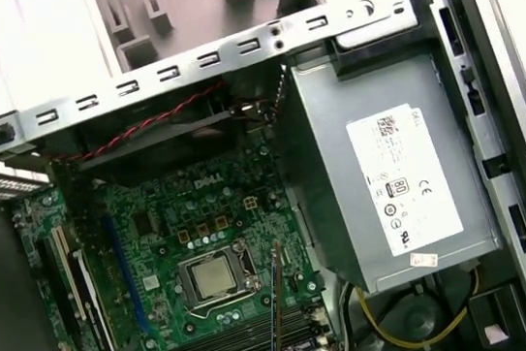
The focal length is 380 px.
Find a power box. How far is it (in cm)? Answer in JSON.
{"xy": [388, 171], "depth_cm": 21.3}
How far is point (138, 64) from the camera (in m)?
0.343
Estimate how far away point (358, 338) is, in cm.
36.1
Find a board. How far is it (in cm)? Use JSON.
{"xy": [166, 228], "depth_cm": 35.1}
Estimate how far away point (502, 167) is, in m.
0.207
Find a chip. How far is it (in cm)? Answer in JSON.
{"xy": [212, 274], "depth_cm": 34.7}
